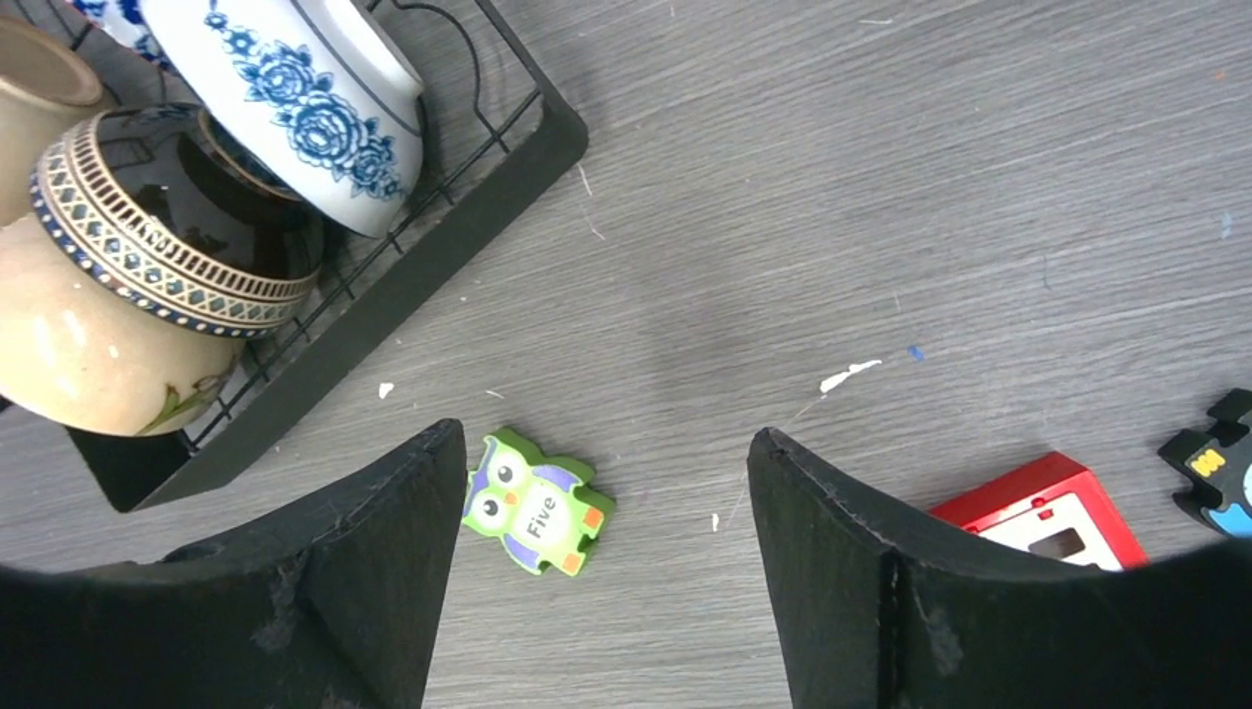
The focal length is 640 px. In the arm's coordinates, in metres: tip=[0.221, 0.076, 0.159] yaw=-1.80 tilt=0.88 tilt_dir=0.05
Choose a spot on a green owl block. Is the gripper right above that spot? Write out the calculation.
Green owl block: at (532, 502)
Spot straight below the gripper: (711, 390)
Gap right in the image ≈ -0.081 m
Gap up in the image ≈ -0.054 m
Image right, in the arm's axes = (cos(yaw), sin(yaw)) = (cos(-1.80), sin(-1.80)) = (-0.227, -0.974)
Image up, in the arm's axes = (-sin(yaw), cos(yaw)) = (0.974, -0.227)
Move = gap right × image right + gap up × image up = -0.081 × (-0.227, -0.974) + (-0.054) × (0.974, -0.227) = (-0.034, 0.091) m
New position = tip + move = (0.221, 0.076) + (-0.034, 0.091) = (0.187, 0.167) m
Distance to move = √((-0.034)² + 0.091²) = 0.097 m
Lined up (within 0.02 m)? 0.097 ≥ 0.02, so no
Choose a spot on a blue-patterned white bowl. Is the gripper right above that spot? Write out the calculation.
Blue-patterned white bowl: at (132, 37)
Spot straight below the gripper: (711, 390)
Gap right in the image ≈ -0.234 m
Gap up in the image ≈ 0.152 m
Image right, in the arm's axes = (cos(yaw), sin(yaw)) = (cos(-1.80), sin(-1.80)) = (-0.227, -0.974)
Image up, in the arm's axes = (-sin(yaw), cos(yaw)) = (0.974, -0.227)
Move = gap right × image right + gap up × image up = -0.234 × (-0.227, -0.974) + 0.152 × (0.974, -0.227) = (0.201, 0.193) m
New position = tip + move = (0.221, 0.076) + (0.201, 0.193) = (0.422, 0.269) m
Distance to move = √(0.201² + 0.193²) = 0.279 m
Lined up (within 0.02 m)? 0.279 ≥ 0.02, so no
